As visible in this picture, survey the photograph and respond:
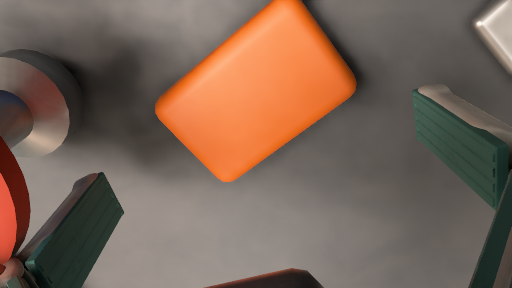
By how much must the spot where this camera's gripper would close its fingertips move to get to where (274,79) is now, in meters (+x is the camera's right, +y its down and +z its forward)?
(0.008, -0.035, 0.002)

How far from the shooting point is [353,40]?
0.608ft

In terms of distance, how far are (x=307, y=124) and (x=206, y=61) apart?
58mm

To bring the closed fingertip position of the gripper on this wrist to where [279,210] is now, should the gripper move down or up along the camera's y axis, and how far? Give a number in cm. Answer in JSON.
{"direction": "down", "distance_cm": 3.6}

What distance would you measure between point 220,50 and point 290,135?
0.054m

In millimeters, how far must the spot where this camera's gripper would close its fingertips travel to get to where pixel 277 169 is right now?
46

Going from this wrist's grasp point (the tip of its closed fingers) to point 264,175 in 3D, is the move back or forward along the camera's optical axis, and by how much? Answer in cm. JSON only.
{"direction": "forward", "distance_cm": 4.5}

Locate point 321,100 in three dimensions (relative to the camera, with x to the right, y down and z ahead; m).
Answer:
(0.032, -0.021, 0.180)

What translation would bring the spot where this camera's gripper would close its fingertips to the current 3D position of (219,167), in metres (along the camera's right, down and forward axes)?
(-0.020, 0.008, 0.022)

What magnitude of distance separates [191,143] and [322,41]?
8.1 centimetres

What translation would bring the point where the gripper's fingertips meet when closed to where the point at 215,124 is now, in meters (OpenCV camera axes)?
(-0.021, -0.014, 0.012)

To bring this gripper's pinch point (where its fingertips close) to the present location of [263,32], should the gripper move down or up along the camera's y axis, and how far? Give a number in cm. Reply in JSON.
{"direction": "up", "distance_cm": 5.5}

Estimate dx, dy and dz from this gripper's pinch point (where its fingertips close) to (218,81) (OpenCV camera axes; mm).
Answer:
(-18, -34, 3)

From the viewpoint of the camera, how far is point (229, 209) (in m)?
0.228

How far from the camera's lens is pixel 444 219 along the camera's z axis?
23.2 centimetres

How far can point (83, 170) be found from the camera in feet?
0.708

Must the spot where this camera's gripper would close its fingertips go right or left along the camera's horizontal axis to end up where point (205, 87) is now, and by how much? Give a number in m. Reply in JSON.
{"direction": "left", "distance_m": 0.025}

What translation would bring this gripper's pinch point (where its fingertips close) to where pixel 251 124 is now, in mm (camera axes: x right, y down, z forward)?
(-3, -14, 12)

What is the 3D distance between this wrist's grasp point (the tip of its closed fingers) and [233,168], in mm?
27

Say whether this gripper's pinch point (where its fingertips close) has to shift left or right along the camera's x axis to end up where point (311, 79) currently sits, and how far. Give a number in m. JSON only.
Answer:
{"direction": "right", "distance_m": 0.026}
